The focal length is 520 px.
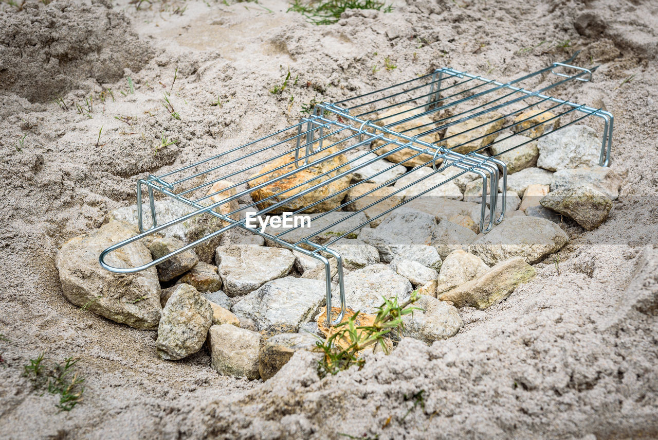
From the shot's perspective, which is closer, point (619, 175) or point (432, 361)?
point (432, 361)

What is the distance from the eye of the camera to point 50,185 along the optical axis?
2598 millimetres

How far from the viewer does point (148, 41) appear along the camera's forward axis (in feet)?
12.3

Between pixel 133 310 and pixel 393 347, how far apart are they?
1.03 meters

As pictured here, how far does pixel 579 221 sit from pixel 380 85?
176 cm

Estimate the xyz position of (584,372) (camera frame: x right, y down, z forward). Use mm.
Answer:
(706, 423, 1428)

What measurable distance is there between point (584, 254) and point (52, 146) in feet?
8.91

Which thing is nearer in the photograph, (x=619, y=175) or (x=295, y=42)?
(x=619, y=175)

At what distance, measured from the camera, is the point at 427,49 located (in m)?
3.96

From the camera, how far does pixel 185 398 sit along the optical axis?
64.7 inches

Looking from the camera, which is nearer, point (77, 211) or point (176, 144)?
point (77, 211)

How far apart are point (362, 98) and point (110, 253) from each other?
217 cm

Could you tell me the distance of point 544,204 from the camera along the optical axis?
2723mm

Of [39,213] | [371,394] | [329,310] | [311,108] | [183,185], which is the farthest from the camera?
[311,108]

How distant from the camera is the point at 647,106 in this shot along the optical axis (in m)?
3.36

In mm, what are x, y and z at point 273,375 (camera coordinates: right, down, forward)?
(-187, 524, 1741)

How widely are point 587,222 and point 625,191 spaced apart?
50 centimetres

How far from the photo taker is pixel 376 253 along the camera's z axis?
2564 mm

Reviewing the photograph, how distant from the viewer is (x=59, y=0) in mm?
3568

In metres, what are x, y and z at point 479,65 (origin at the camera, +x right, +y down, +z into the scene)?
(1.14, -1.17, 3.92)

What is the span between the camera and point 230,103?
3359 mm

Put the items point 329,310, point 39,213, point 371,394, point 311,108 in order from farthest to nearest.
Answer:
point 311,108 > point 39,213 > point 329,310 > point 371,394

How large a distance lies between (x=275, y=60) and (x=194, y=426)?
9.40 ft
